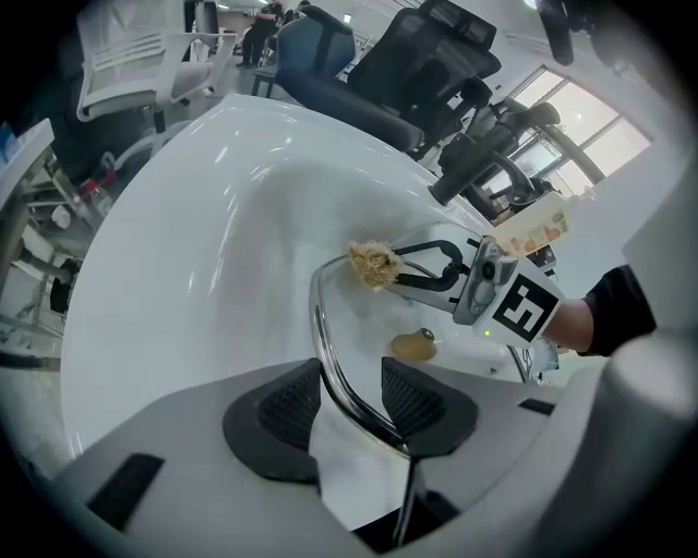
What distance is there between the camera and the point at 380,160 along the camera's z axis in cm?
20.0

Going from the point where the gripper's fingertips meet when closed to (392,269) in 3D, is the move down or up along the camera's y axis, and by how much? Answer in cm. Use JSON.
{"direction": "up", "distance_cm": 6.2}

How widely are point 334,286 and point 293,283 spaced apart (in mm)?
56

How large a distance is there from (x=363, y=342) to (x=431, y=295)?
104 mm

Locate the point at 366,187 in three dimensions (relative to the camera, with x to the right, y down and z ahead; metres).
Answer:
(0.021, -0.110, 0.187)

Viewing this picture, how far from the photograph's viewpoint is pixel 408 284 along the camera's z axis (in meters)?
0.187

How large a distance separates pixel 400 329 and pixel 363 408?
0.190 m

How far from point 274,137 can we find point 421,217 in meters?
0.217

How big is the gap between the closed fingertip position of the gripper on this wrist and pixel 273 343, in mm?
97

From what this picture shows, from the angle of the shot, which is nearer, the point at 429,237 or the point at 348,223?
the point at 429,237

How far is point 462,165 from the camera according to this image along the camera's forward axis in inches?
7.32

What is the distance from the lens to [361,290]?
24.2 centimetres

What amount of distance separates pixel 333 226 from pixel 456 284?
0.169m

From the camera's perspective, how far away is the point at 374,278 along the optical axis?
173 millimetres

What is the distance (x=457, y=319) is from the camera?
0.568 ft

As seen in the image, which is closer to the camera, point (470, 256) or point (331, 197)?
point (470, 256)

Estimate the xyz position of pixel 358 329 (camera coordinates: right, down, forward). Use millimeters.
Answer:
(11, 70, 213)

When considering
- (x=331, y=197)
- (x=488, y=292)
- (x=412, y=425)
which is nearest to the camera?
(x=412, y=425)

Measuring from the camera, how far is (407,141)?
334 millimetres

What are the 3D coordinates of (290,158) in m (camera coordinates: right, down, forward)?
(-0.060, -0.121, 0.140)

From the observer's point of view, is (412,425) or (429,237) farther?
(429,237)

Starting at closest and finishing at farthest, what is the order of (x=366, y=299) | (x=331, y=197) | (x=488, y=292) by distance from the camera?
(x=488, y=292)
(x=331, y=197)
(x=366, y=299)

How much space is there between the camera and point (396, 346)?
19.2 cm

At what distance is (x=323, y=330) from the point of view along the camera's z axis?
0.350 ft

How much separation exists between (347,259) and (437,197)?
0.596 feet

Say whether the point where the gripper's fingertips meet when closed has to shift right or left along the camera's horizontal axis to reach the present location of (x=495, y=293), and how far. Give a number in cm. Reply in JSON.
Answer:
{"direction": "right", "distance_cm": 14.0}

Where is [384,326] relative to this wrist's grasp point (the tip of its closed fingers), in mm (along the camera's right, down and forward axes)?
(43, 19, 125)
